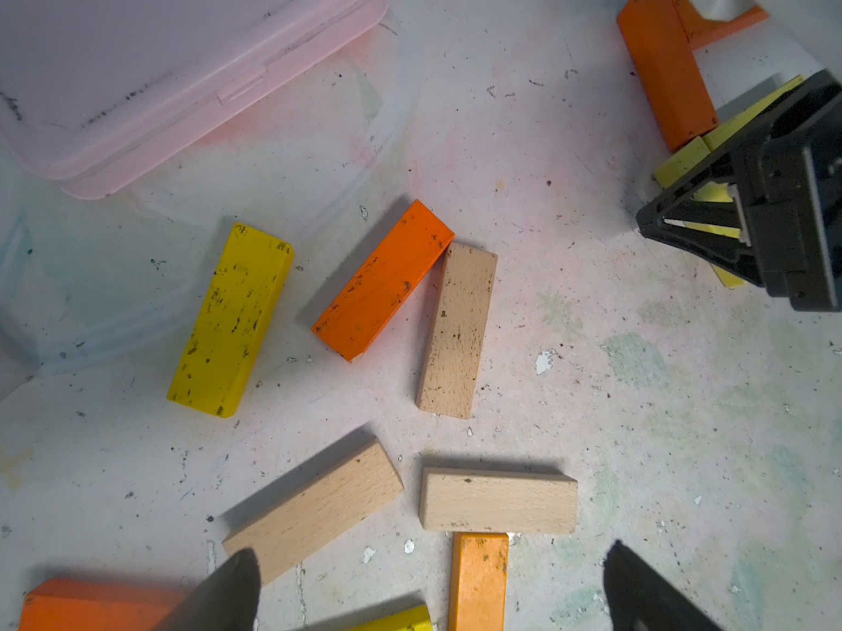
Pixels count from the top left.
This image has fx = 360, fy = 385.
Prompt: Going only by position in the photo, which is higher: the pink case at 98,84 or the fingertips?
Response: the pink case at 98,84

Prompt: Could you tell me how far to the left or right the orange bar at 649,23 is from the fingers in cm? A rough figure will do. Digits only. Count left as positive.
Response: -13

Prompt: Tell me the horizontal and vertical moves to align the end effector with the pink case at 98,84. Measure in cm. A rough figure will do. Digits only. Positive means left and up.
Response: +15, +11

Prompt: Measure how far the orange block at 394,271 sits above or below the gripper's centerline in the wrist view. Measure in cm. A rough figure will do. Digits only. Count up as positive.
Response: +3

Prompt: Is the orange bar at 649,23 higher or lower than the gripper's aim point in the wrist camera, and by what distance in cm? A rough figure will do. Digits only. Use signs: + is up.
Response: +15

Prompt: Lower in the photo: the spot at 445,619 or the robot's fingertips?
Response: the spot at 445,619

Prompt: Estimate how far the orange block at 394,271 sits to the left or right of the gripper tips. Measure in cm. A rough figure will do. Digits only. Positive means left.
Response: +2

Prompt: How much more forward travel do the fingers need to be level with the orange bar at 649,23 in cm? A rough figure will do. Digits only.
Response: 22

